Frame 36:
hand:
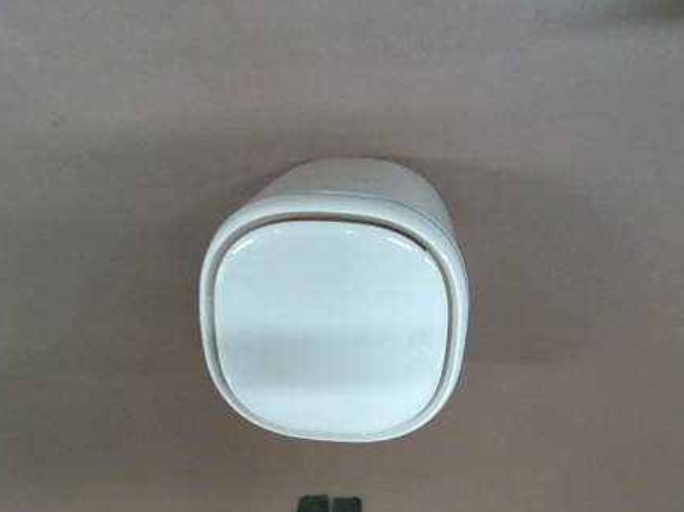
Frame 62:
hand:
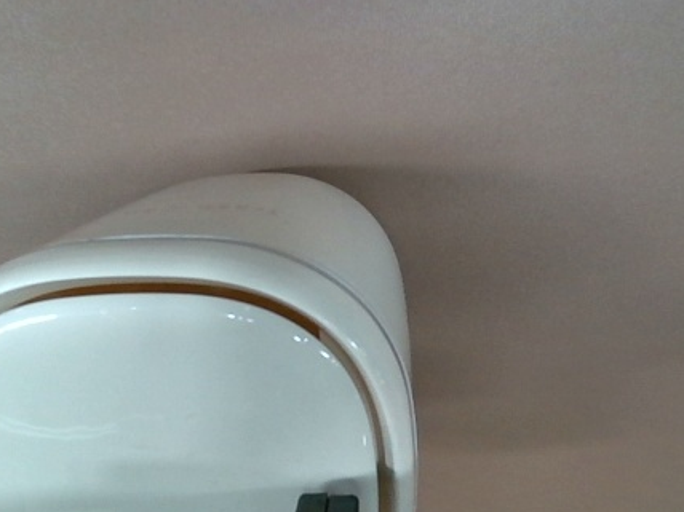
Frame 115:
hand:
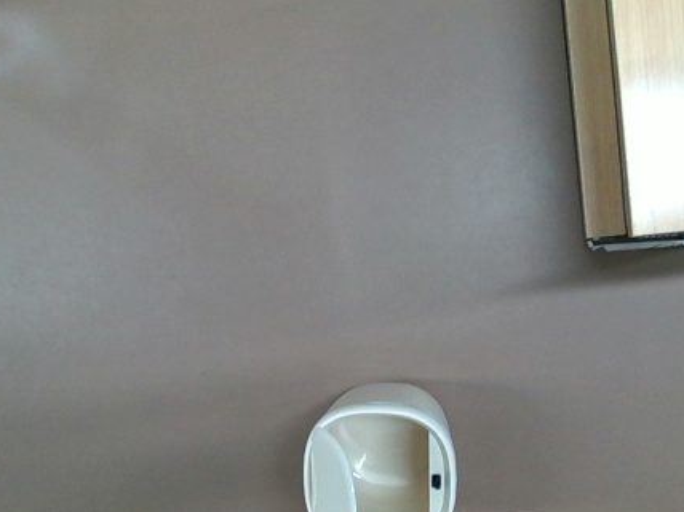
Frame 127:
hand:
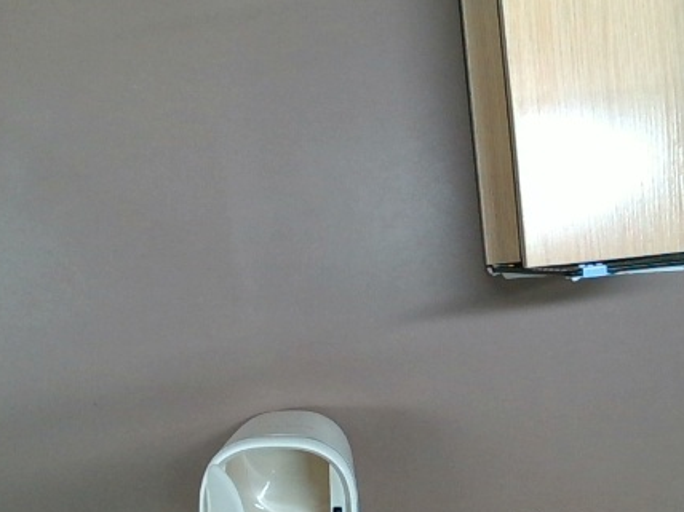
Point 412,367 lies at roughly 25 inches from the camera.
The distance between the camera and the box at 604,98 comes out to 20 inches.
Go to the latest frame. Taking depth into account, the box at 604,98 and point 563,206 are 4 inches apart.
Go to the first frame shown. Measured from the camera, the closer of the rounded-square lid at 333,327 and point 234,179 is the rounded-square lid at 333,327.
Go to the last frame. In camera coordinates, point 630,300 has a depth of 25 inches.
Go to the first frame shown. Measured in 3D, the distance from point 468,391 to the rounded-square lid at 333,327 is 8 inches.
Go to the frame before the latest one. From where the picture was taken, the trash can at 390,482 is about 25 inches away.
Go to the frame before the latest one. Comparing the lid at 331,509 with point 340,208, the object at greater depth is point 340,208.
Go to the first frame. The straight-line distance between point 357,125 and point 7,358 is 13 inches.
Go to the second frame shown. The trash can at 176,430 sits 6 inches from the camera.
